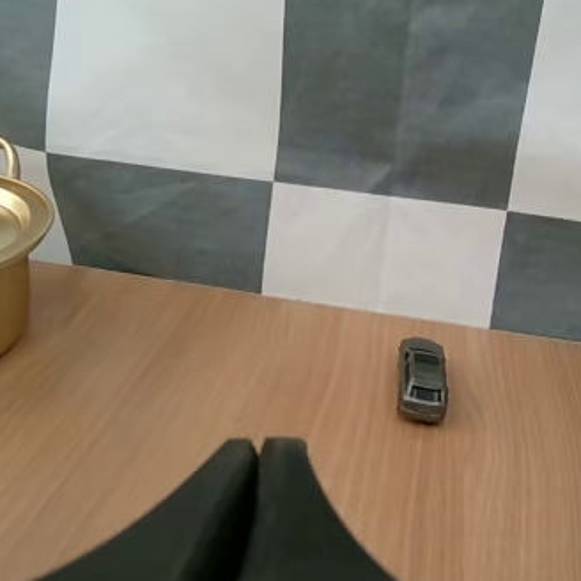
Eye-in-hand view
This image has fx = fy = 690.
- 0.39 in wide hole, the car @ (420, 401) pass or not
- nope
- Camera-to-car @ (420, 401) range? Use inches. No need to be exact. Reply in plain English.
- From the look of it, the car @ (420, 401) is 14 in from the camera.
